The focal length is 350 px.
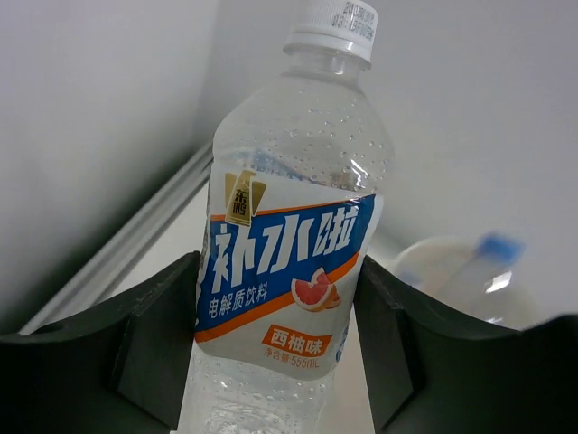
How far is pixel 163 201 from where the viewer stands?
1.804 feet

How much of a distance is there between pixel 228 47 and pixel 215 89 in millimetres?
84

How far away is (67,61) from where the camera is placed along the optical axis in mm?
323

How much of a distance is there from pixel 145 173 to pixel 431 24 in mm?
486

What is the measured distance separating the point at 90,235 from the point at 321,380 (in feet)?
1.78

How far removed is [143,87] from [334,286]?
0.45m

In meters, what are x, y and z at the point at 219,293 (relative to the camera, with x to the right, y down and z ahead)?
(-0.023, 0.024, 0.113)

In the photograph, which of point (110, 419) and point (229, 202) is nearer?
point (110, 419)

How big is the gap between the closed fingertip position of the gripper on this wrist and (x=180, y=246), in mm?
387

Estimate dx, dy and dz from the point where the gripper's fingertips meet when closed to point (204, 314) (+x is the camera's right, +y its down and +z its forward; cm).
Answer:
(-2.2, 1.3, -3.3)

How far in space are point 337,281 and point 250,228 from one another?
0.03 m

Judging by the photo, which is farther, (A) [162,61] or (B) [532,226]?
(B) [532,226]

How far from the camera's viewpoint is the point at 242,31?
508mm

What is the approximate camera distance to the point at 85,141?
41.5cm

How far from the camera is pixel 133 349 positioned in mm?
81

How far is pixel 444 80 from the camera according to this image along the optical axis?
0.44 m

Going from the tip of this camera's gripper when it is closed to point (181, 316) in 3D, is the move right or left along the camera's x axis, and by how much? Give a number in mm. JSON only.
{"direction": "left", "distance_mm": 30}

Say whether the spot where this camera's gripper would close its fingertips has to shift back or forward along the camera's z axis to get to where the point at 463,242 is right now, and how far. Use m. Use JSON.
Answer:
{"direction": "forward", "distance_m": 0.194}

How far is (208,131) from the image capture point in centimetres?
67.4

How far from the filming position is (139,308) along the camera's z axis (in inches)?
3.42

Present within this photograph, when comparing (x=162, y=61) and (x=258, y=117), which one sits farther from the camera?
(x=162, y=61)

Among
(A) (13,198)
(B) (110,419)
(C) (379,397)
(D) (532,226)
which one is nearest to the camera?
(B) (110,419)

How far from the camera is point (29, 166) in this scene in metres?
0.36

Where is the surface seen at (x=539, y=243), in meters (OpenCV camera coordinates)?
(0.379, 0.040, 0.537)

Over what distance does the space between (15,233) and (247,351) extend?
0.41 metres

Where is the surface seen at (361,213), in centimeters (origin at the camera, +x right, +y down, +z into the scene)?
(2.1, -0.1, 10.8)

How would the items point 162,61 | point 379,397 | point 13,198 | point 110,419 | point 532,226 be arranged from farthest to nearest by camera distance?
point 532,226 → point 162,61 → point 13,198 → point 379,397 → point 110,419
